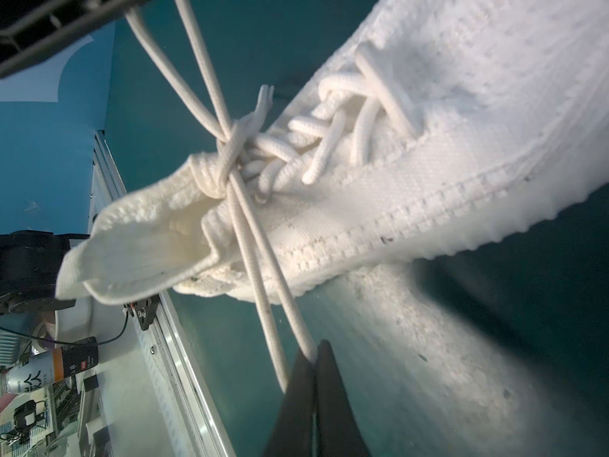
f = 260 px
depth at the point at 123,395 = 504 millimetres
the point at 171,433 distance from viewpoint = 352 millimetres
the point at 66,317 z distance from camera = 605 millimetres
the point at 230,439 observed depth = 253 millimetres
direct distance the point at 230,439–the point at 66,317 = 588 millimetres
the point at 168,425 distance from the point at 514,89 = 461 millimetres
